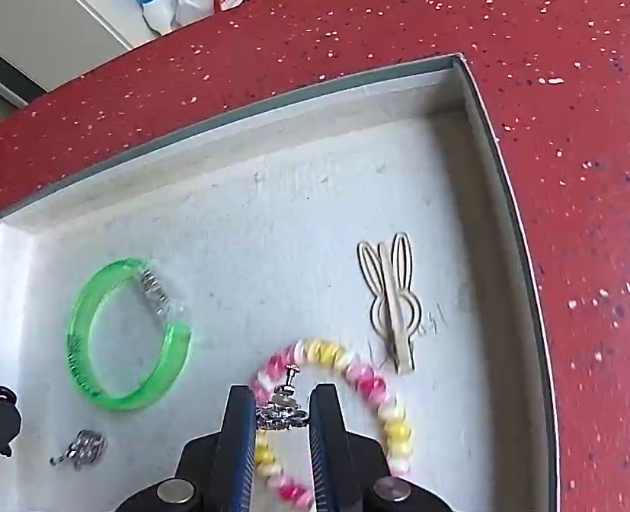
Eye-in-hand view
Operator: The spot at (78, 379) is further than the spot at (327, 477) by how much? [cm] Roughly is fine. Leave out the unit.
Robot: 13
Operator: The spot at (574, 70) is further than the spot at (510, 429) by how much? [cm] Roughly is fine. Leave out the unit.
Robot: 4
Operator: Depth to the spot at (628, 67), please. [cm] Roughly is fine. Leave out the unit.
Robot: 18
Operator: Please determine how far apart the spot at (596, 43) and the spot at (510, 429) are. [cm] Roughly is fine. Leave out the unit.
Robot: 19
Operator: Would you say the spot at (596, 43) sits under 9 cm away from the camera?
Robot: Nope
Operator: Does the spot at (142, 152) lie beyond 52 cm of the camera?
Robot: Nope
